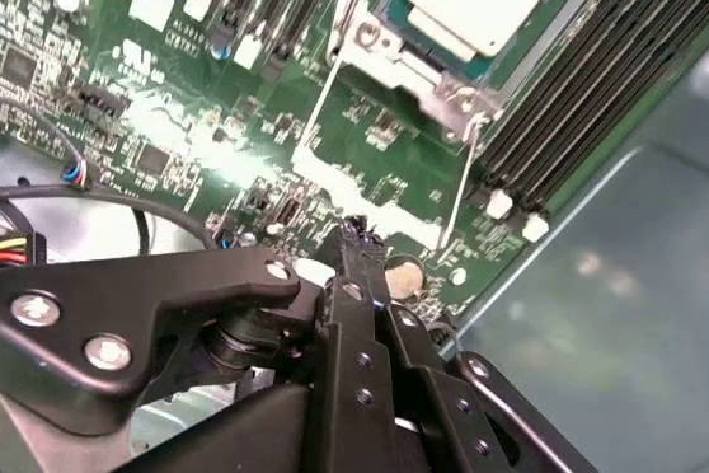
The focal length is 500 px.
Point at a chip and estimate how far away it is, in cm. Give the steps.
Position in the image: (18, 68)
Endpoints: (13, 83), (24, 53)
Size in pixels = sqrt((24 - 13)^2 + (83 - 53)^2) = 32 px
Real size ≈ 1.2 cm
Depth = focal length * real size / size in pixels = 500 * 1.2 / 32 = 18.8 cm
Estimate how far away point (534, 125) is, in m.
0.203
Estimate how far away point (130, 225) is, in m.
0.240
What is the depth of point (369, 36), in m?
0.181
